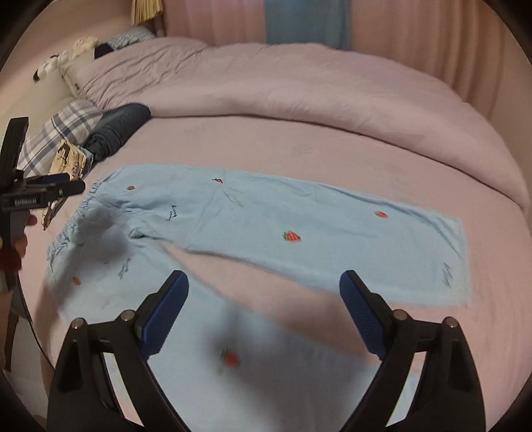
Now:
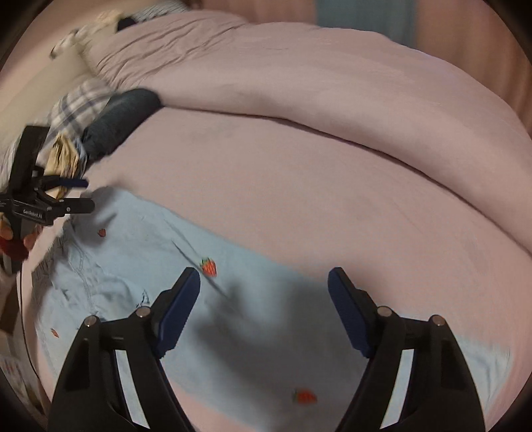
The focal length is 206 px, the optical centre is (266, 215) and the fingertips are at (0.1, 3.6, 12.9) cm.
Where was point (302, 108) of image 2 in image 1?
[269, 106]
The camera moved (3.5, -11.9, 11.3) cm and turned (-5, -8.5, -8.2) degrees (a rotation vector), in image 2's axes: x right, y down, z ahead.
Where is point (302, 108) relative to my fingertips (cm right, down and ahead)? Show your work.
Match in image 1: (269, 106)
Lens distortion: too large to triangulate
Depth by eye ≈ 26.6 cm
Right of the camera ≈ 5.1 cm
Down from the camera ≈ -15.5 cm
From the fingertips = (right, down, depth) − fingertips = (5.1, -15.5, 26.6) − (0.1, 3.6, 12.9) = (5.0, -19.1, 13.7) cm
Between the fingers? no
